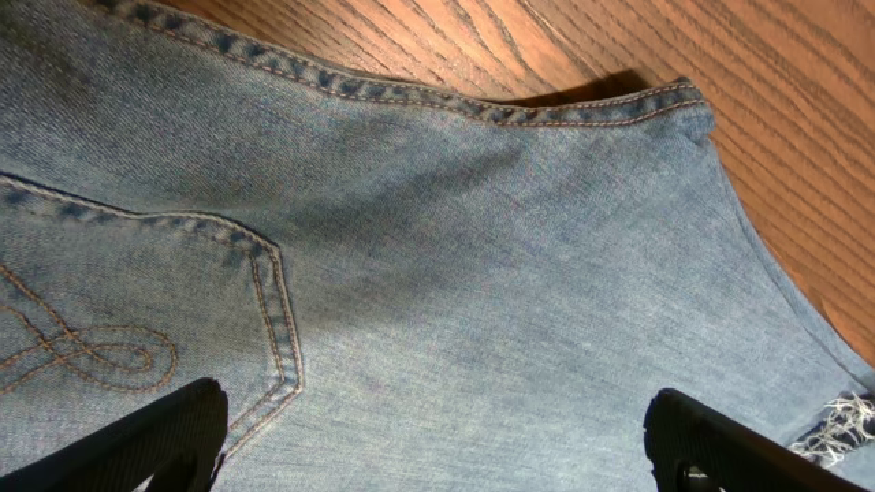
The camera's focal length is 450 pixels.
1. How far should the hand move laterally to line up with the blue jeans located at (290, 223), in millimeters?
That's 50 mm left.
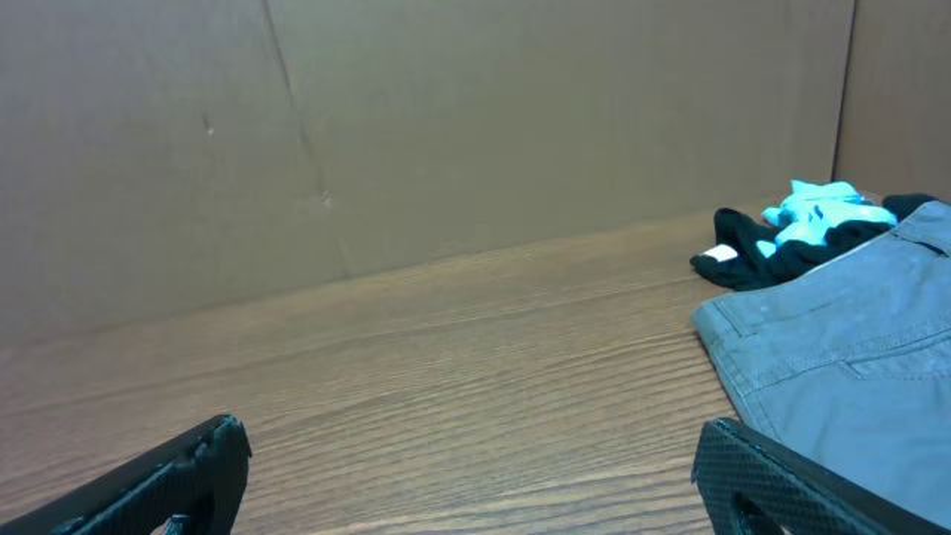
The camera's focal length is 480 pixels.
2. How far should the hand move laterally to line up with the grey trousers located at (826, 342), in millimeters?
That's 241 mm right.
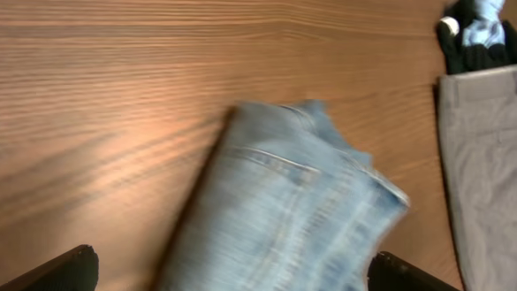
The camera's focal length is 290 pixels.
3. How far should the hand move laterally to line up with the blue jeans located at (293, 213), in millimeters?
That's 50 mm right.
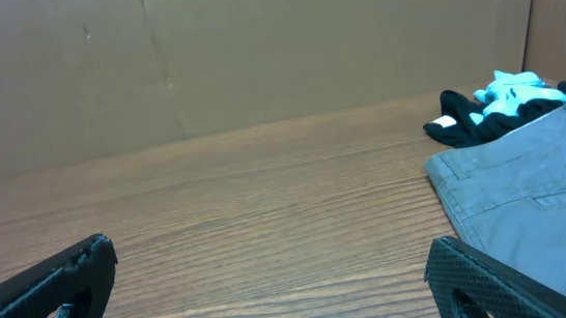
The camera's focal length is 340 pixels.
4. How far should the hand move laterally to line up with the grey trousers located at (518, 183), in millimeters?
That's 241 mm right.
